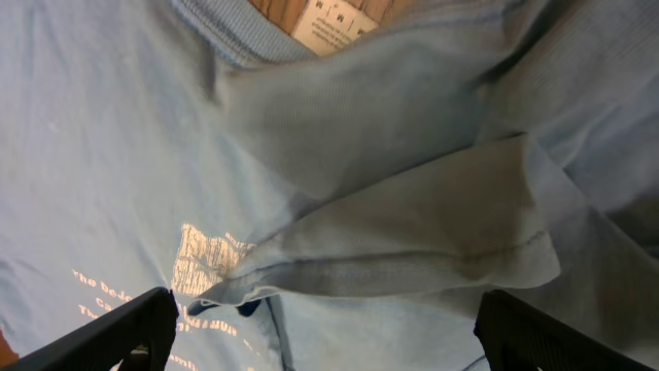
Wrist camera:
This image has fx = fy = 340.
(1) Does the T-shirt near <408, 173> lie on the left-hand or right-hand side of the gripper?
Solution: Right.
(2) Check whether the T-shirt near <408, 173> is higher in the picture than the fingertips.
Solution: Yes.
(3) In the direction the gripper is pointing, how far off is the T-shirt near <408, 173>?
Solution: 39 millimetres or so.
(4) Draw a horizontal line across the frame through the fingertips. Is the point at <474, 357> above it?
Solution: No.
